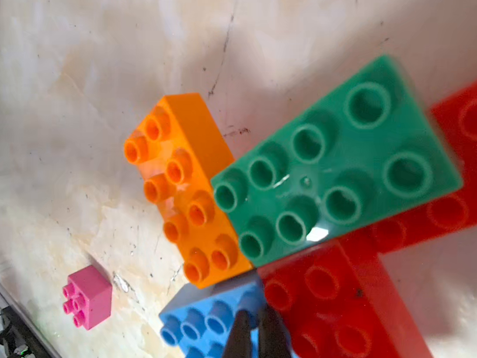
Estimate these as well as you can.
(1) Would you mind estimating how wide the pink square brick @ 88,290 is (mm)? No need to be exact.
Solution: It's about 41 mm across.
(2) Of the pink square brick @ 88,290 and the orange brick @ 175,148, which sits deeper in the scene?
Solution: The farther one is the pink square brick.
(3) Where along the depth axis is the green brick @ 356,162, counting from the camera (mm)? No need to be exact.
Solution: About 71 mm.
